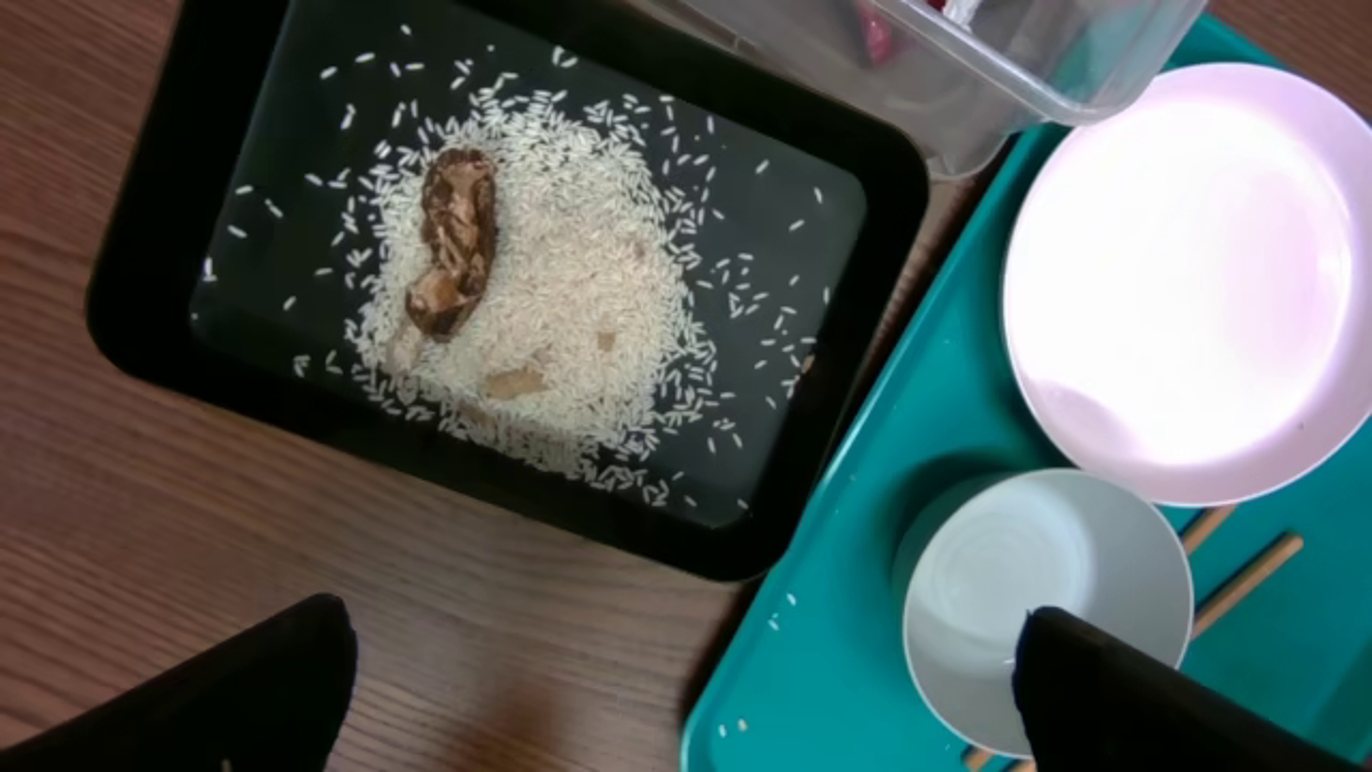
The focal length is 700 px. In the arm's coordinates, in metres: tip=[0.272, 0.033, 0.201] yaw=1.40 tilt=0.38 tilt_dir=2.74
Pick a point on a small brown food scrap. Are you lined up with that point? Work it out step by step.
Small brown food scrap: pixel (444, 292)
Spot straight below the gripper: (641, 422)
Gap right in the image ≈ -0.077 m
Gap up in the image ≈ 0.054 m
Image right, in the arm's axes = (cos(yaw), sin(yaw)) = (cos(1.40), sin(1.40)) = (0.170, 0.985)
Image up, in the arm's axes = (-sin(yaw), cos(yaw)) = (-0.985, 0.170)
Move = gap right * image right + gap up * image up = -0.077 * (0.170, 0.985) + 0.054 * (-0.985, 0.170) = (-0.066, -0.067) m
Target = tip + move = (0.272, 0.033) + (-0.066, -0.067) = (0.206, -0.034) m
Distance to move = sqrt((-0.066)^2 + (-0.067)^2) = 0.094 m
Lined up (within 0.02 m)? 0.094 >= 0.02, so no
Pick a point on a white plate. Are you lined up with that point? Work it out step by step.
White plate: pixel (1188, 279)
Spot straight below the gripper: (641, 422)
Gap right in the image ≈ 0.242 m
Gap up in the image ≈ 0.065 m
Image right, in the arm's axes = (cos(yaw), sin(yaw)) = (cos(1.40), sin(1.40)) = (0.170, 0.985)
Image up, in the arm's axes = (-sin(yaw), cos(yaw)) = (-0.985, 0.170)
Move = gap right * image right + gap up * image up = 0.242 * (0.170, 0.985) + 0.065 * (-0.985, 0.170) = (-0.023, 0.249) m
Target = tip + move = (0.272, 0.033) + (-0.023, 0.249) = (0.249, 0.282) m
Distance to move = sqrt((-0.023)^2 + 0.249^2) = 0.250 m
Lined up (within 0.02 m)? 0.250 >= 0.02, so no
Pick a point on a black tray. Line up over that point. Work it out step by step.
Black tray: pixel (241, 93)
Spot straight below the gripper: (641, 422)
Gap right in the image ≈ -0.156 m
Gap up in the image ≈ 0.129 m
Image right, in the arm's axes = (cos(yaw), sin(yaw)) = (cos(1.40), sin(1.40)) = (0.170, 0.985)
Image up, in the arm's axes = (-sin(yaw), cos(yaw)) = (-0.985, 0.170)
Move = gap right * image right + gap up * image up = -0.156 * (0.170, 0.985) + 0.129 * (-0.985, 0.170) = (-0.154, -0.132) m
Target = tip + move = (0.272, 0.033) + (-0.154, -0.132) = (0.118, -0.099) m
Distance to move = sqrt((-0.154)^2 + (-0.132)^2) = 0.203 m
Lined up to begin with (within 0.02 m)? 0.203 >= 0.02, so no
